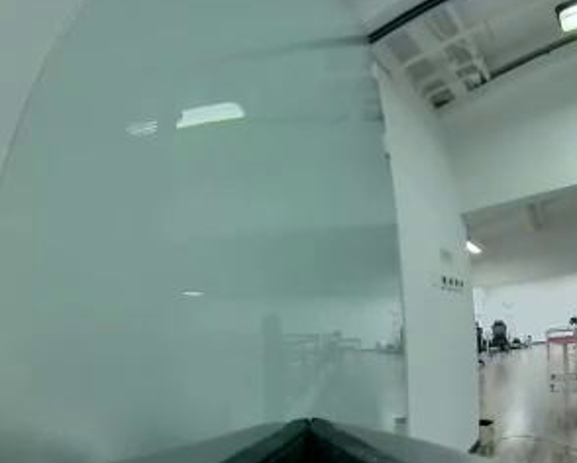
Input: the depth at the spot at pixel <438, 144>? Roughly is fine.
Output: About 263 cm.
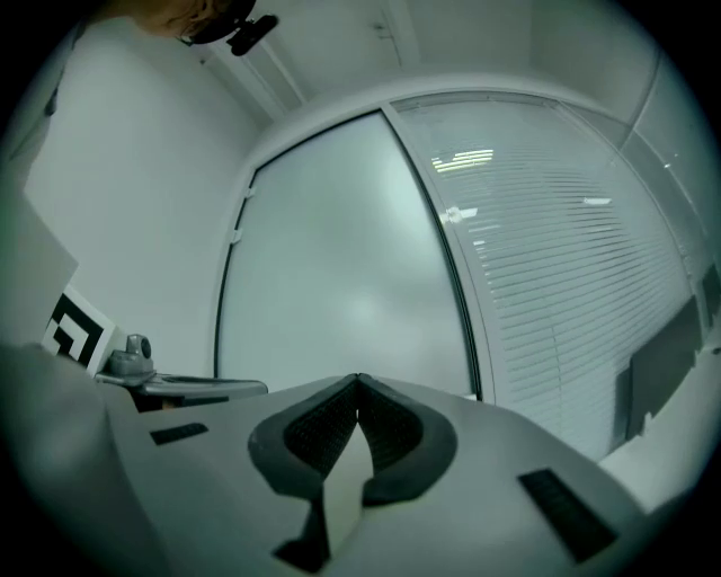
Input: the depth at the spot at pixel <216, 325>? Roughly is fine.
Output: About 60 cm.
